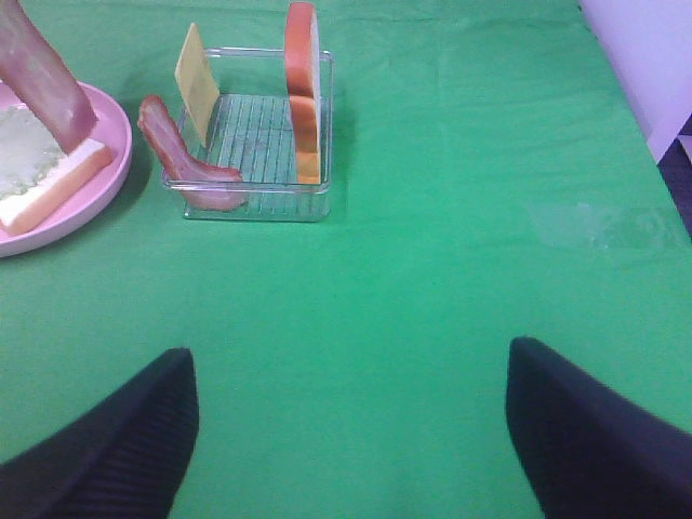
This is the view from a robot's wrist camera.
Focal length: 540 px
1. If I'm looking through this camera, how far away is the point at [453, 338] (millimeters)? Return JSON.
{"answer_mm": 394}
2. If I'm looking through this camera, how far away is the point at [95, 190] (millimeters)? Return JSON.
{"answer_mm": 466}
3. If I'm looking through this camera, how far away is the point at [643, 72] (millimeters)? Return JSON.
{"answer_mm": 569}
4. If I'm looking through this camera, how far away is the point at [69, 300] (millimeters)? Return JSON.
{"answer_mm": 404}
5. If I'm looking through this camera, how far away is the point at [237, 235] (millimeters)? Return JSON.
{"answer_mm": 448}
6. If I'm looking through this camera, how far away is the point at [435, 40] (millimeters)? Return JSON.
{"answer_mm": 636}
